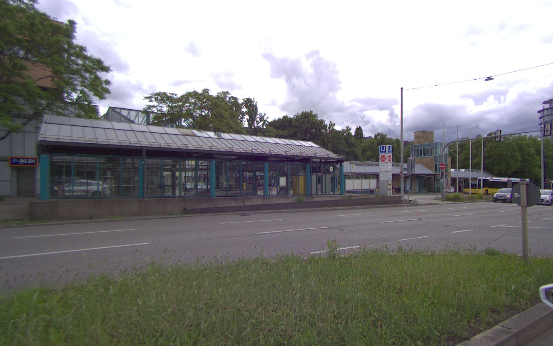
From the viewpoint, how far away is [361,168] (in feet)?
138

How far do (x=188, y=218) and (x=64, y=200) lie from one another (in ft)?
16.2

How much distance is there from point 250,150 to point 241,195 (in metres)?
2.59

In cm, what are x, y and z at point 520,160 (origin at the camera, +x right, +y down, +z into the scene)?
(6594, -383, 7720)

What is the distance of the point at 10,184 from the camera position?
22.5m

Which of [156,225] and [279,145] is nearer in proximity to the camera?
[156,225]

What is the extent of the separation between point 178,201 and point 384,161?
58.4 ft

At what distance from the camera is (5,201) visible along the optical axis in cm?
1733

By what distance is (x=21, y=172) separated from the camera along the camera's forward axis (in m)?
23.4

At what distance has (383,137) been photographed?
249 feet

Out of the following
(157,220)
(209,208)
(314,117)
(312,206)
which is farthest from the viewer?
(314,117)

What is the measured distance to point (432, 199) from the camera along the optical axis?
25775mm

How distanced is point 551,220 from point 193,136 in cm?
1797

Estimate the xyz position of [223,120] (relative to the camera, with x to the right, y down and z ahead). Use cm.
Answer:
(-513, -482, 2623)

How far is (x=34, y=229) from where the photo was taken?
8848 mm

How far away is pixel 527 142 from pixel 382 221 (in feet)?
302

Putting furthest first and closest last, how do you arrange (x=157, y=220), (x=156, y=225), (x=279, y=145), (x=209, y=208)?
(x=279, y=145) > (x=209, y=208) > (x=157, y=220) > (x=156, y=225)

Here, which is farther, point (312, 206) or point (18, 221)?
point (312, 206)

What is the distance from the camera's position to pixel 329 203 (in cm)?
1886

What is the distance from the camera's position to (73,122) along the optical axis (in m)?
13.6

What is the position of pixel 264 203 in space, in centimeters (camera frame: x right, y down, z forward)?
(-82, 157, 1628)

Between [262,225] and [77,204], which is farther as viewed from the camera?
[77,204]

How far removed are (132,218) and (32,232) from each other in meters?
3.77
